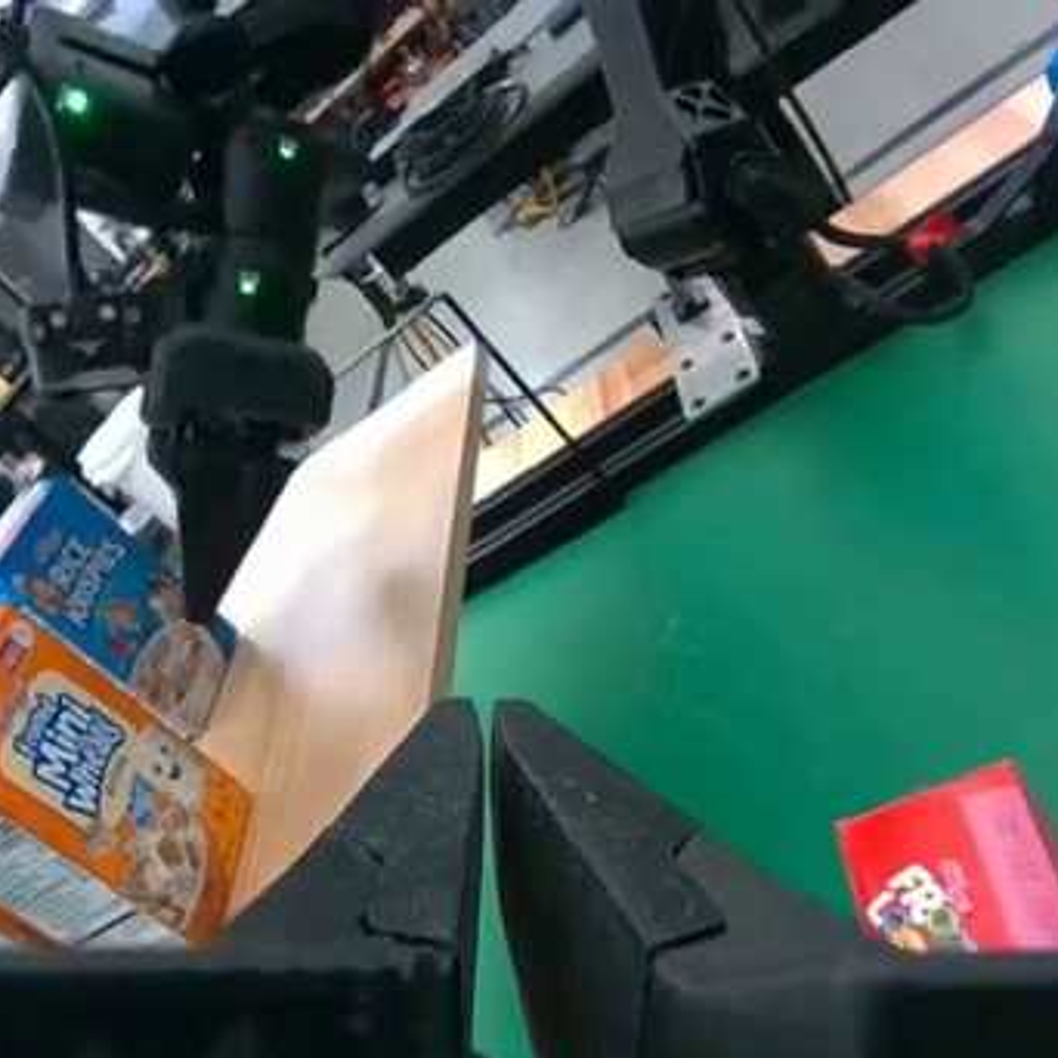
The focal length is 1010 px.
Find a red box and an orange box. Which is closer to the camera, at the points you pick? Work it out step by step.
Red box: at (972, 883), depth ≈ 20.6 cm
Orange box: at (35, 784), depth ≈ 31.3 cm
Compare the depths: 20.6 < 31.3
Closer: red box
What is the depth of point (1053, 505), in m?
0.409
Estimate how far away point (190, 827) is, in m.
0.356
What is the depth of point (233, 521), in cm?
40.4
